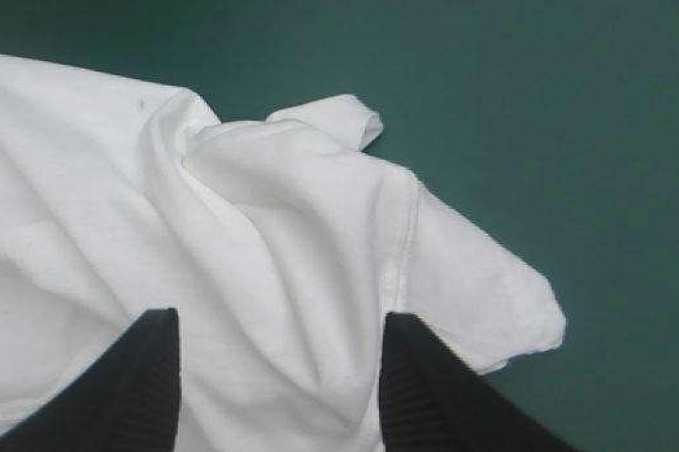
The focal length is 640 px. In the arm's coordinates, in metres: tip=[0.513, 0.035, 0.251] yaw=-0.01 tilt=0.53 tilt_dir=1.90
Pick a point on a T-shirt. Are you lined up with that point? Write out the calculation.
T-shirt: at (44, 201)
Where the gripper would land: (332, 317)
Gap right in the image ≈ -0.125 m
Gap up in the image ≈ 0.045 m
Image right, in the arm's axes = (cos(yaw), sin(yaw)) = (cos(-0.01), sin(-0.01)) = (1.000, -0.010)
Image up, in the arm's axes = (-sin(yaw), cos(yaw)) = (0.010, 1.000)
Move = gap right × image right + gap up × image up = -0.125 × (1.000, -0.010) + 0.045 × (0.010, 1.000) = (-0.125, 0.046) m
Goal = tip + move = (0.513, 0.035) + (-0.125, 0.046) = (0.388, 0.081) m
Distance to move = √((-0.125)² + 0.046²) = 0.133 m
Lined up (within 0.02 m)? 0.133 ≥ 0.02, so no
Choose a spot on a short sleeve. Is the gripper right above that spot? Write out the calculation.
Short sleeve: at (491, 308)
Where the gripper would land: (332, 317)
Gap right in the image ≈ 0.060 m
Gap up in the image ≈ 0.005 m
Image right, in the arm's axes = (cos(yaw), sin(yaw)) = (cos(-0.01), sin(-0.01)) = (1.000, -0.010)
Image up, in the arm's axes = (-sin(yaw), cos(yaw)) = (0.010, 1.000)
Move = gap right × image right + gap up × image up = 0.060 × (1.000, -0.010) + 0.005 × (0.010, 1.000) = (0.060, 0.004) m
Goal = tip + move = (0.513, 0.035) + (0.060, 0.004) = (0.573, 0.039) m
Distance to move = √(0.060² + 0.004²) = 0.060 m
Lined up (within 0.02 m)? 0.060 ≥ 0.02, so no
